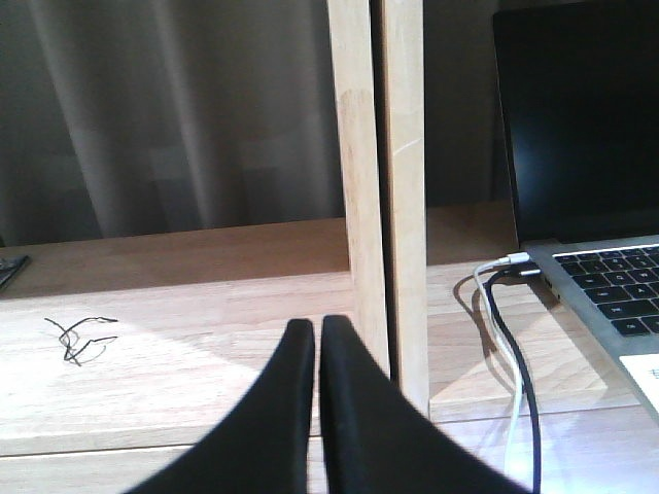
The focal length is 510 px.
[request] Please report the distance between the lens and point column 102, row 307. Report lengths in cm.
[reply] 47.2
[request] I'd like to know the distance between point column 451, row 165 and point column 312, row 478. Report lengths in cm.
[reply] 42.0
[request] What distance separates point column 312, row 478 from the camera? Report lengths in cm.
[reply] 35.0
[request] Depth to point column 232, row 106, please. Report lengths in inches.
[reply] 24.8
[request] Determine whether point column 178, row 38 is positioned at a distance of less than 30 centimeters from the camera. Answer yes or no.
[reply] No.
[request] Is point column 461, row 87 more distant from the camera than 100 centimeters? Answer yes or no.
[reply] No.
